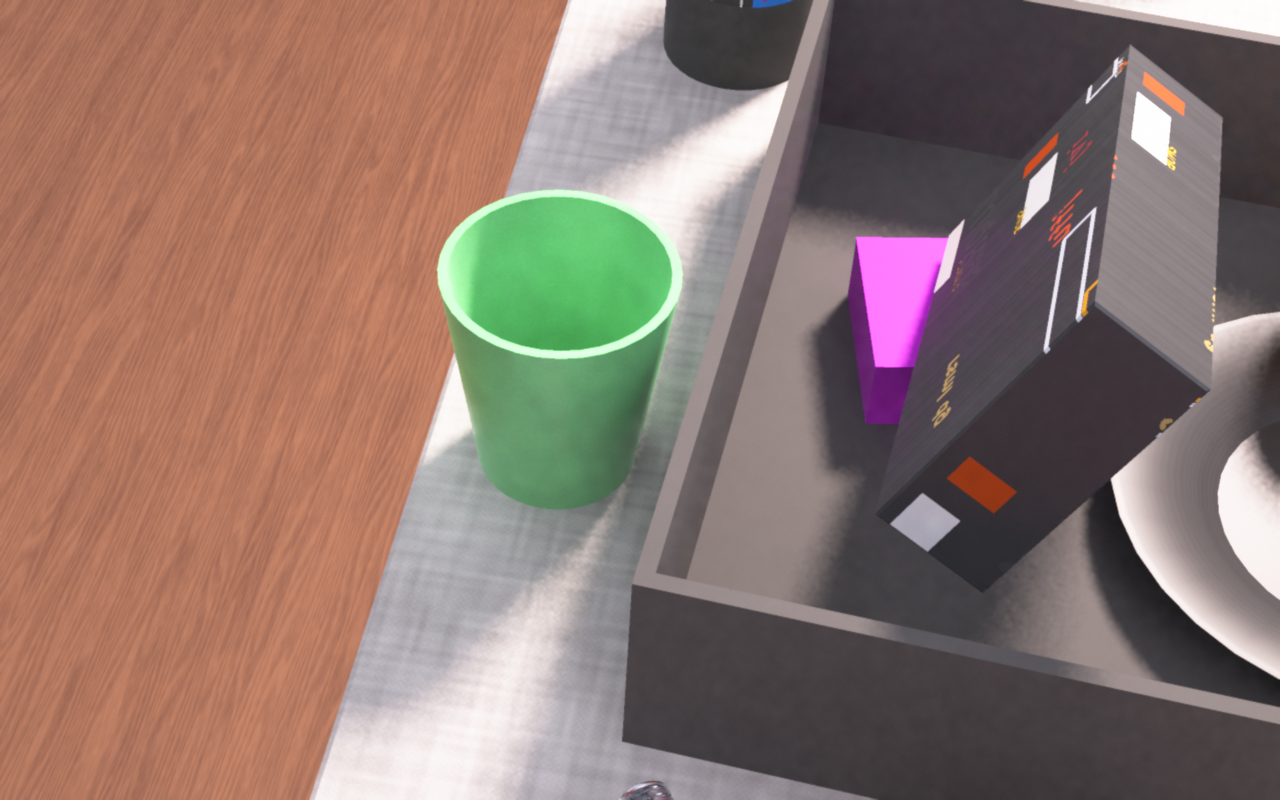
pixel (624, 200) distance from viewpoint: 78.7 centimetres
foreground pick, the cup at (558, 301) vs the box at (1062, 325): The box
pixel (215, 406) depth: 191.1 centimetres
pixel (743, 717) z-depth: 60.0 centimetres
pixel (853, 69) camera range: 79.7 centimetres
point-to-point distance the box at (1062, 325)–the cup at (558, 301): 19.8 centimetres
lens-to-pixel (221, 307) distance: 199.8 centimetres
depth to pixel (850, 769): 60.6 centimetres
